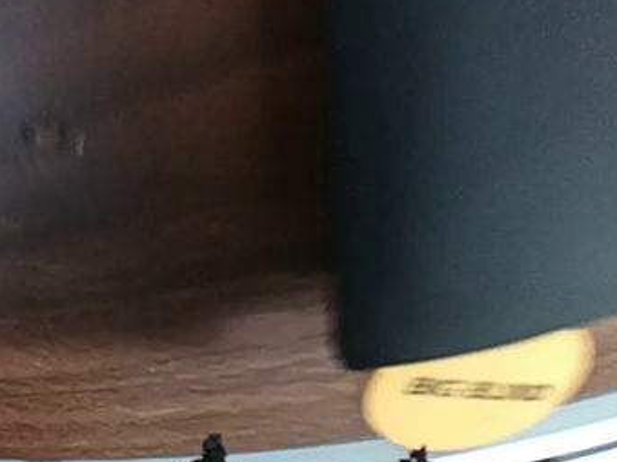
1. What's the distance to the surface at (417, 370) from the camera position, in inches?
4.7 in
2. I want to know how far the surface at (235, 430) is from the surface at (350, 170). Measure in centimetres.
8.4 cm
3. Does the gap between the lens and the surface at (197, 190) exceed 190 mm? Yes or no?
No
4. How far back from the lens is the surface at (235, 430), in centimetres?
13.3 cm
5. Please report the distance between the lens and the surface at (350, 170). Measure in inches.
2.8 in
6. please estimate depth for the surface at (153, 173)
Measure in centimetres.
8.9 cm
